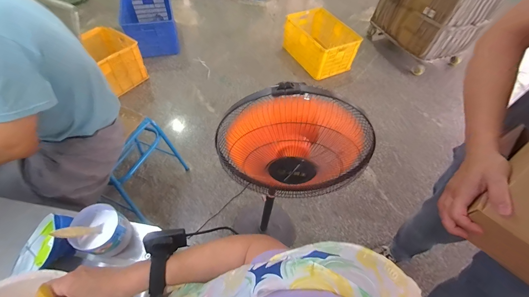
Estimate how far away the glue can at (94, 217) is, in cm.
60.3
